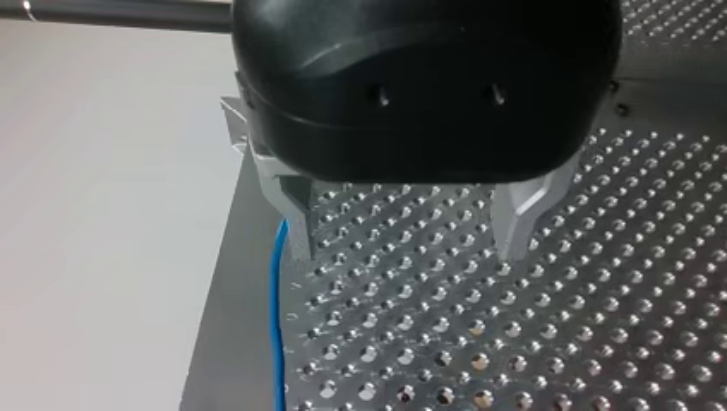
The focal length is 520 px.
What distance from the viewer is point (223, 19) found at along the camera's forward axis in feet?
1.721

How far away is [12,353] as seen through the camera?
29.1 centimetres

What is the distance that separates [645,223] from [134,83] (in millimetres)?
421

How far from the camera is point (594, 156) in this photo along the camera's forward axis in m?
0.381

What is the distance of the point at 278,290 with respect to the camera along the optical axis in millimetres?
296

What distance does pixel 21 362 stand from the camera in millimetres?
288

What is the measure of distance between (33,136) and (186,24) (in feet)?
0.635

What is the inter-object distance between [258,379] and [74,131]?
273 mm

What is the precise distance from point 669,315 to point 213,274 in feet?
0.871

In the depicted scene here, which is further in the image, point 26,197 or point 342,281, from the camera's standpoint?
point 26,197

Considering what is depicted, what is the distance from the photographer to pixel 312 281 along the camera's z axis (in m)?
0.305

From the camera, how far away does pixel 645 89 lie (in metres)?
0.431

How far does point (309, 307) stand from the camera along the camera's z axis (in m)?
0.294

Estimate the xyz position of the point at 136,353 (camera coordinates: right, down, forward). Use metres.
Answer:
(-0.130, 0.074, 0.292)

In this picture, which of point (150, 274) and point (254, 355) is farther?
point (150, 274)

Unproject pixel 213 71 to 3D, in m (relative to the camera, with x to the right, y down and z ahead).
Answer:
(-0.141, -0.137, 0.474)

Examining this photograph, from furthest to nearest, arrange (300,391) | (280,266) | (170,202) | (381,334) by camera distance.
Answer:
(170,202)
(280,266)
(381,334)
(300,391)

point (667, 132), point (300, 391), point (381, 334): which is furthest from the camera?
point (667, 132)

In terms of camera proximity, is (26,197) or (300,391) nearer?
(300,391)

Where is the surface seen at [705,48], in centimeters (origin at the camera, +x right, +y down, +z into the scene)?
(30.5, -15.7, 47.3)

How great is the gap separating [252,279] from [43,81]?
11.93 inches

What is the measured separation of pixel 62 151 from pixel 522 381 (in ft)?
1.188

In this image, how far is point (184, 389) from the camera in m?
0.264
